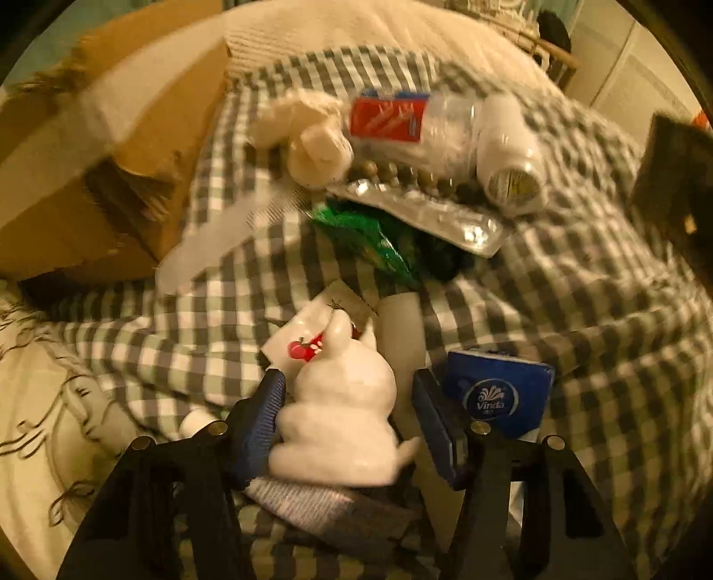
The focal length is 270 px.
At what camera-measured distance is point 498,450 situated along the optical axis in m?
0.061

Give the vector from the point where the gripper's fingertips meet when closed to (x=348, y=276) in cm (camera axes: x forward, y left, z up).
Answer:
(0.8, -0.2, 5.0)

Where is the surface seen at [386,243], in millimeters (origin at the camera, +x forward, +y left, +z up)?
(117, -18, 27)

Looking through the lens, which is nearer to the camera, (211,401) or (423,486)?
(423,486)

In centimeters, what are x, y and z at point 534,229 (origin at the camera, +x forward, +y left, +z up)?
(13.3, -11.4, 4.6)

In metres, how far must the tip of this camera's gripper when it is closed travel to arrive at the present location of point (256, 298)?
0.061

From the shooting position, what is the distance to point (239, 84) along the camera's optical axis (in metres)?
0.204

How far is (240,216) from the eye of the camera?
14.7 cm

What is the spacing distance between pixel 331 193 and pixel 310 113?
0.157ft

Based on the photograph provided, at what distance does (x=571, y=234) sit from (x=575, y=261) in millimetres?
25

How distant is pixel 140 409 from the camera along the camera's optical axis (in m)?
0.093

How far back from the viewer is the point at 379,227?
11.8cm

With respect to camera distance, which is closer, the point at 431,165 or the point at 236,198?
the point at 431,165

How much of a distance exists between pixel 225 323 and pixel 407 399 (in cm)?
9.9

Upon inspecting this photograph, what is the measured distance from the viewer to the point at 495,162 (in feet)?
0.362

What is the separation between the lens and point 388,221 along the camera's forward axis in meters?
0.120

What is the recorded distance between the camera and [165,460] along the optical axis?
5.7 centimetres

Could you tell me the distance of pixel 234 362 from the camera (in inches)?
5.03

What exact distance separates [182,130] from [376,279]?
0.468ft

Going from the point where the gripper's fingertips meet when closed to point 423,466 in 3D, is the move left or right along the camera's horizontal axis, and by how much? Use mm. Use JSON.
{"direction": "right", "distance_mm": 31}

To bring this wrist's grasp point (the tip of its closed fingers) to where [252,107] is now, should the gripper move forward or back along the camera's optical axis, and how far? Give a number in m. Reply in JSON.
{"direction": "forward", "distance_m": 0.052}

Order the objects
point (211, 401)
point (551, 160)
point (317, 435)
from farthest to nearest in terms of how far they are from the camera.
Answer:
1. point (551, 160)
2. point (211, 401)
3. point (317, 435)

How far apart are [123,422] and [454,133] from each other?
0.724ft

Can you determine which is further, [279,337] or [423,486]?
[279,337]

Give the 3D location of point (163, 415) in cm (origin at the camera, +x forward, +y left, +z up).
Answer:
(9.7, 8.2, -4.9)

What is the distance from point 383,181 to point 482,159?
0.179 feet

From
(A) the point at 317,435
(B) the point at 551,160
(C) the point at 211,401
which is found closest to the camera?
(A) the point at 317,435
